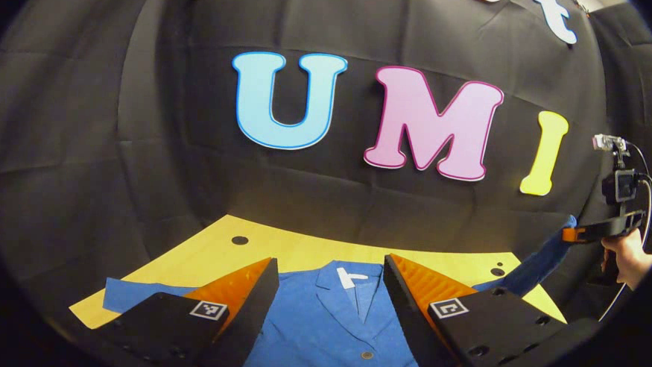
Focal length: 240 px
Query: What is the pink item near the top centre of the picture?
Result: A letter M
Query: What distance is point 336,129 from the camera at? Reply in plain English.
Result: From the lens, point 336,129 is about 62.4 cm away.
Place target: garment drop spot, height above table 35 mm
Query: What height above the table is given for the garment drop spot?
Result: 35 mm
Query: Estimate how far the yellow wooden table at 299,251 lies from point 200,280 in the physical scene. Reply in plain English.
Result: A straight line from point 200,280 to the yellow wooden table at 299,251 would be 29.1 cm long.
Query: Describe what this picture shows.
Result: A gripper's two jaws with orange fingers face a blue collared garment spread on a yellow wooden surface, with colourful letters on a black cloth behind and another gripper held at the right.
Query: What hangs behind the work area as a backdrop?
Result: A wrinkled black cloth hangs behind it.
Query: is the camera less than 120 cm away from the yellow wooden table at 299,251
Answer yes or no.
Result: Yes.
